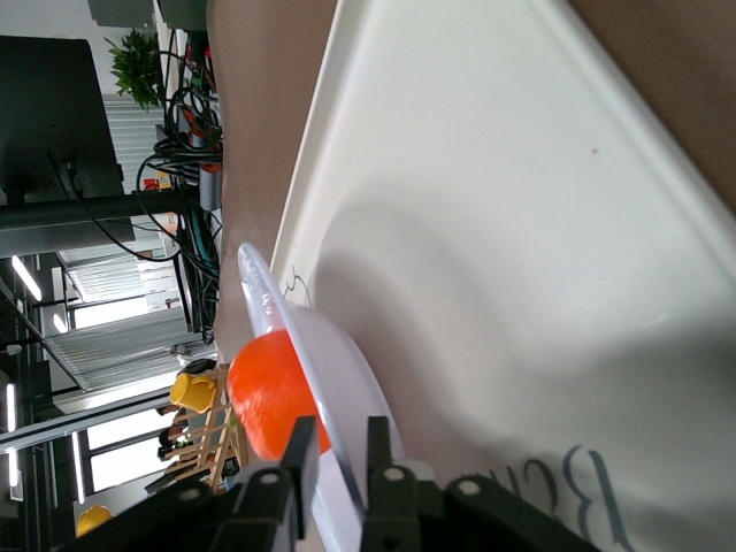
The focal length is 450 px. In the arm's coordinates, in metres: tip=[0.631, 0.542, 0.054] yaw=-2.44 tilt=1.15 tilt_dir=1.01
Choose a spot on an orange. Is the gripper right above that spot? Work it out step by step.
Orange: pixel (270, 397)
Where the gripper would land: (444, 404)
Offset right in the picture ~ -0.056 m
Offset up in the picture ~ -0.015 m
Picture right, in the arm's axes = (cos(yaw), sin(yaw)) = (cos(-2.44), sin(-2.44)) = (-0.764, -0.645)
Picture up, in the arm's axes = (-sin(yaw), cos(yaw)) = (0.645, -0.764)
Move = offset right * picture right + offset up * picture up = -0.056 * (-0.764, -0.645) + (-0.015) * (0.645, -0.764) = (0.033, 0.048) m
New position = tip + move = (0.631, 0.542) + (0.033, 0.048) = (0.664, 0.590) m
Distance to move = sqrt(0.033**2 + 0.048**2) = 0.058 m
Lined up (within 0.02 m)? 0.058 >= 0.02, so no
